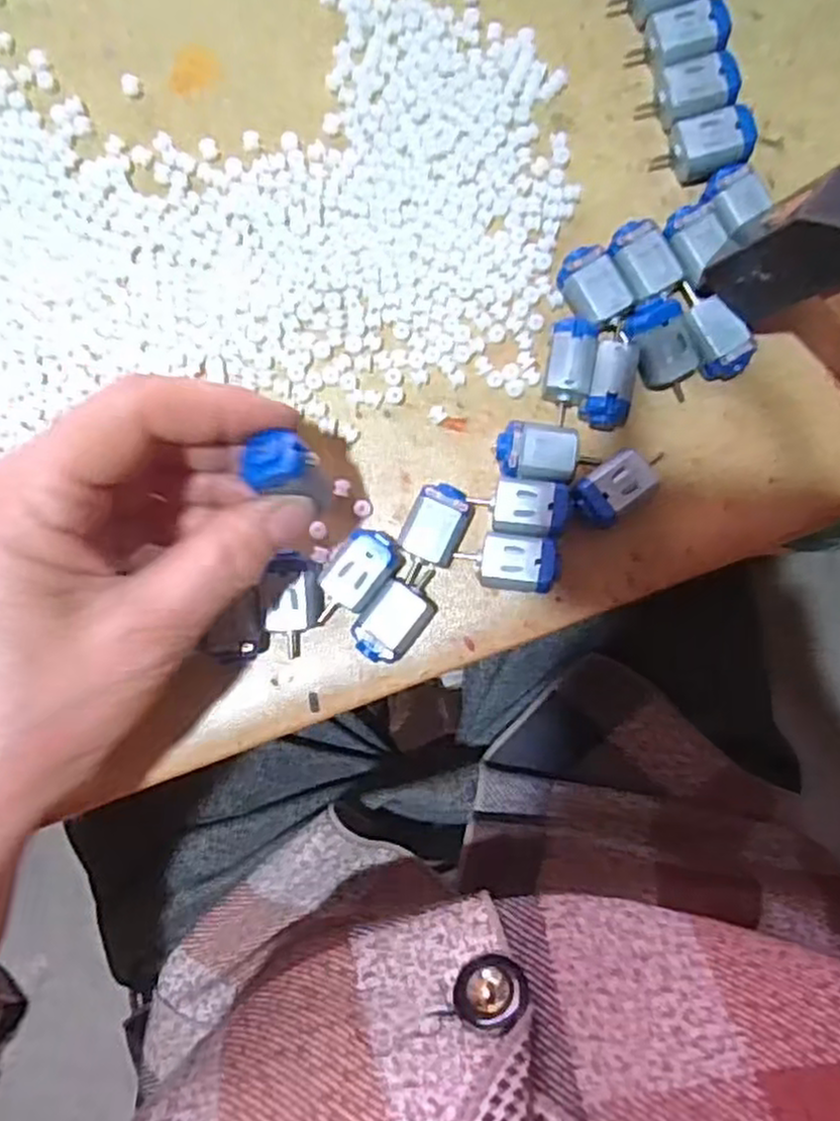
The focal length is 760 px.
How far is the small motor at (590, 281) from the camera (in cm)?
27.1
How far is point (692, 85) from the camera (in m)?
0.266
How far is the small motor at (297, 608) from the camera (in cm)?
26.5
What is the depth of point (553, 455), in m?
0.261
